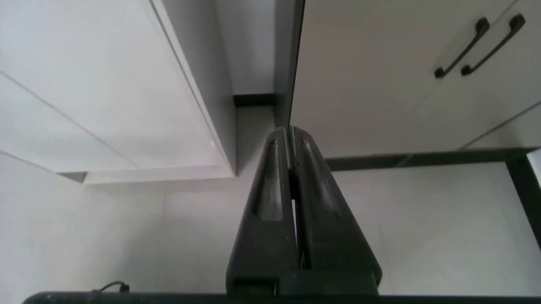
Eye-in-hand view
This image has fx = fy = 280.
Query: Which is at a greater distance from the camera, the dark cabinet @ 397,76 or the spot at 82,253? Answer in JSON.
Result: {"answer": "spot at 82,253"}
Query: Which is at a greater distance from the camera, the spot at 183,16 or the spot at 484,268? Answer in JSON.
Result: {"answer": "spot at 484,268"}
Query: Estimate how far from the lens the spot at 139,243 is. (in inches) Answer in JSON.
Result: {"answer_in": 38.7}
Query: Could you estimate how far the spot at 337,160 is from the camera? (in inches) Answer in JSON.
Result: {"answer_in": 40.2}
